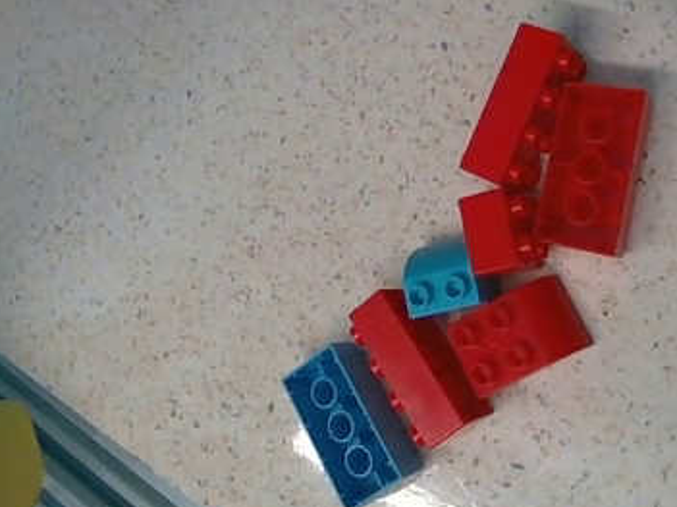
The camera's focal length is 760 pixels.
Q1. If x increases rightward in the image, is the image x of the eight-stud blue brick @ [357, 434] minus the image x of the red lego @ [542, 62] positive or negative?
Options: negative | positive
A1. negative

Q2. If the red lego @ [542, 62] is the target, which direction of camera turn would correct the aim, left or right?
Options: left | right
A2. right

